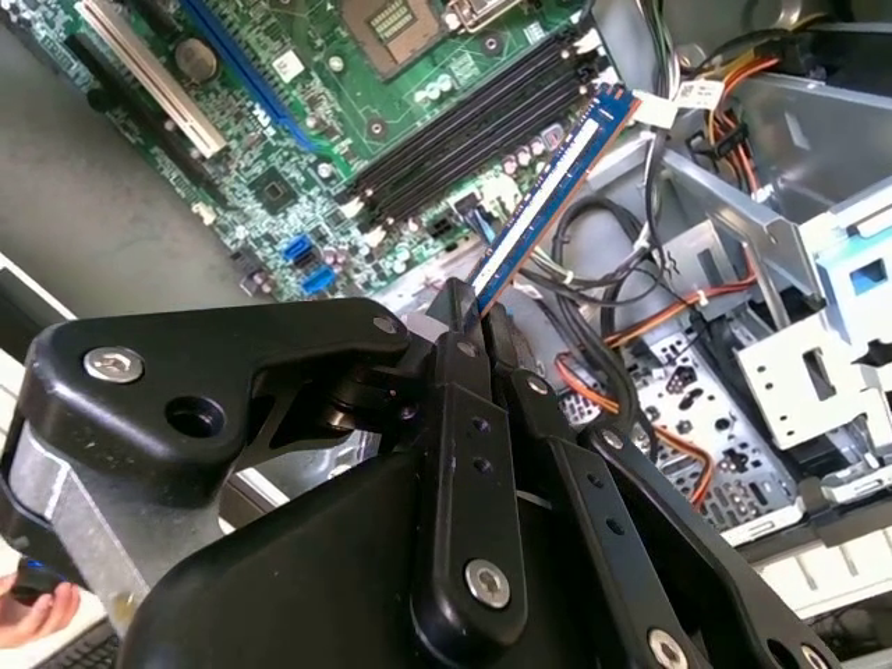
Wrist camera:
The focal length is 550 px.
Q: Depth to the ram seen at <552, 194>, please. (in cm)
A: That's 15.2 centimeters.
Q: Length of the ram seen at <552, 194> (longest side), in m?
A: 0.068 meters.
